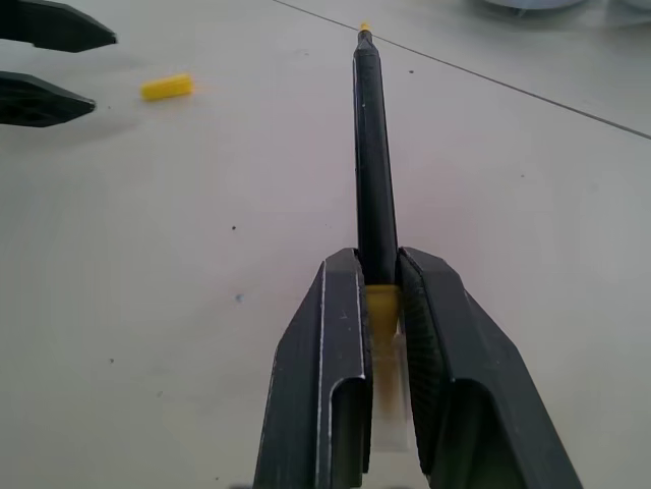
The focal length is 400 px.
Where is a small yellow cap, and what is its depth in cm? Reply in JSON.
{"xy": [175, 86], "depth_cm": 28.1}
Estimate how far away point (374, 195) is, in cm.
10.1
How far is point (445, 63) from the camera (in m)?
0.289
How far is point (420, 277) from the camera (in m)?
0.076
